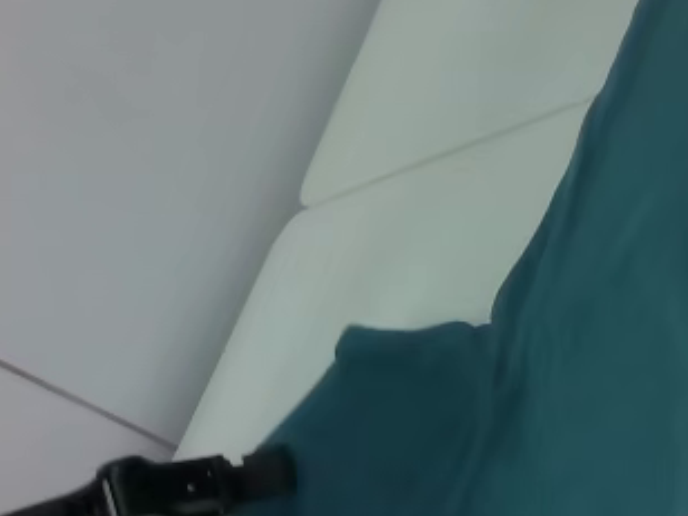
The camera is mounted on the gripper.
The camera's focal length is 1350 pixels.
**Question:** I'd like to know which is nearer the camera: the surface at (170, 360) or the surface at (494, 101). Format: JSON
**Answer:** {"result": "surface at (494, 101)"}

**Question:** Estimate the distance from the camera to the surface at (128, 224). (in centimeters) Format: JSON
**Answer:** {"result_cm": 89.6}

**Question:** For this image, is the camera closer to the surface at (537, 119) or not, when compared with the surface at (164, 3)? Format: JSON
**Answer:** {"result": true}

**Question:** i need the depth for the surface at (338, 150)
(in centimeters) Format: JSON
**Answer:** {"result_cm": 89.5}

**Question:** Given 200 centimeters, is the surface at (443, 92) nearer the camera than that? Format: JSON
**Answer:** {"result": true}

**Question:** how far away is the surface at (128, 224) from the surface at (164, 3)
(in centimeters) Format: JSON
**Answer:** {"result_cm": 14.9}

